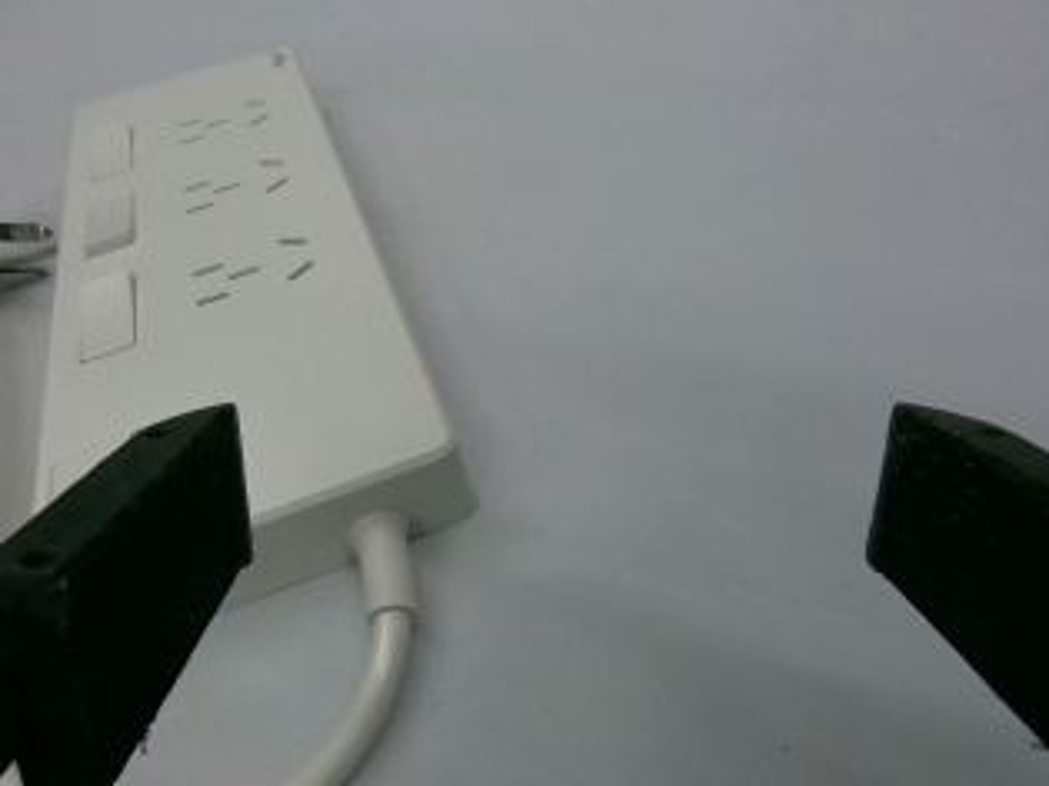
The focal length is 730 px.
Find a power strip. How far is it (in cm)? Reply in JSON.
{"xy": [244, 288], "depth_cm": 18.4}
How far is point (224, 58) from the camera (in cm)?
34.0
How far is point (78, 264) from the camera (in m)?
0.201
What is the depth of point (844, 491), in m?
0.153
